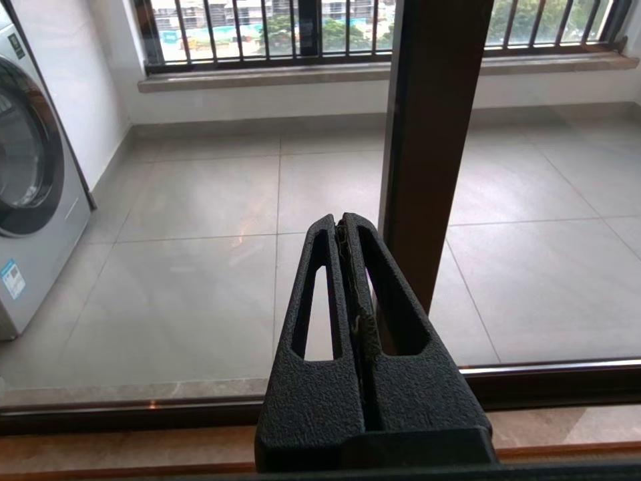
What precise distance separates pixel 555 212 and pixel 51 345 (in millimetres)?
1738

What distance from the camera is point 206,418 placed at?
998 millimetres

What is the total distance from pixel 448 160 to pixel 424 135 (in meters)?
0.046

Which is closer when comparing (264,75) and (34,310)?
(34,310)

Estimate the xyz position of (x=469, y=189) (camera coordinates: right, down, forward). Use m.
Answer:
(0.559, -0.192, 1.639)

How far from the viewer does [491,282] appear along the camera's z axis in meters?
1.343

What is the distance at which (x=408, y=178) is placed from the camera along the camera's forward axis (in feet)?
1.889

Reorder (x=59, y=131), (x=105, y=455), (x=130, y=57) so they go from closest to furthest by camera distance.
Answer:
(x=105, y=455)
(x=59, y=131)
(x=130, y=57)

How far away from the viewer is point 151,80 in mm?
1906

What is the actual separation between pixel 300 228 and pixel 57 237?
80.1 cm

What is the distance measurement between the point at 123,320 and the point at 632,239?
1.703 metres

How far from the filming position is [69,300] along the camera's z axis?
135.5cm

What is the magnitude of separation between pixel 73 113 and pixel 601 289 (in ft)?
6.155

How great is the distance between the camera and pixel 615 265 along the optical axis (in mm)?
1416

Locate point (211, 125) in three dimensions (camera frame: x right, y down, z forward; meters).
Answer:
(-0.513, -0.539, 1.997)

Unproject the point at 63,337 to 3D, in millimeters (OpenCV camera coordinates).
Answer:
(-774, 291, 1259)

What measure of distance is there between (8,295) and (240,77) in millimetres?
1258

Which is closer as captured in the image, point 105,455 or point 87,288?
point 105,455

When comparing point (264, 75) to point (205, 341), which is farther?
point (264, 75)

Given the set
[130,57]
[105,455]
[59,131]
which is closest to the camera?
[105,455]

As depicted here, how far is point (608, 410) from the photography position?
1052mm

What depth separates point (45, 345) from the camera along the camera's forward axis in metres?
1.242

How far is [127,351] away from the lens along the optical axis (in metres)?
1.224
